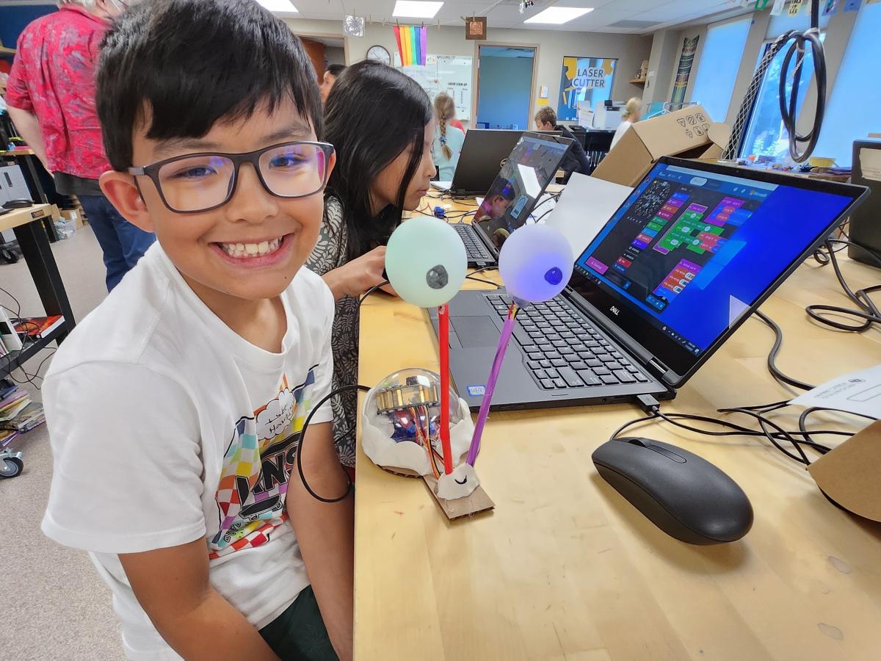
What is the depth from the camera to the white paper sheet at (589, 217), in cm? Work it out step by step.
Edge pixels: (631, 187), (574, 257)
Physical span parallel to the image plane ~ 20.3 cm
Span in the image = sqrt((631 - 574)**2 + (257 - 187)**2) = 90 px
Focal length ~ 440 px
Depth = focal length * physical span / span in the image = 440 * 20.3 / 90 = 99.2 cm
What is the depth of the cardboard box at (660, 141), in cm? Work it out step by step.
Edge pixels: (592, 175), (730, 129)
Physical span parallel to the image plane ~ 36.8 cm
Span in the image = sqrt((730 - 592)**2 + (175 - 129)**2) = 145 px
Depth = focal length * physical span / span in the image = 440 * 36.8 / 145 = 111.7 cm
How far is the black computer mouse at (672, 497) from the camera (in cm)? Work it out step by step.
Edge pixels: (614, 438), (740, 539)
Physical span parallel to the image plane ~ 15.2 cm
Span in the image = sqrt((740 - 614)**2 + (539 - 438)**2) = 161 px
Depth = focal length * physical span / span in the image = 440 * 15.2 / 161 = 41.5 cm
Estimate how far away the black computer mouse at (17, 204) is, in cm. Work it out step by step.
Edge pixels: (2, 206), (33, 202)
Physical span parallel to the image plane ~ 11.2 cm
Span in the image = sqrt((33 - 2)**2 + (206 - 202)**2) = 31 px
Depth = focal length * physical span / span in the image = 440 * 11.2 / 31 = 159.0 cm
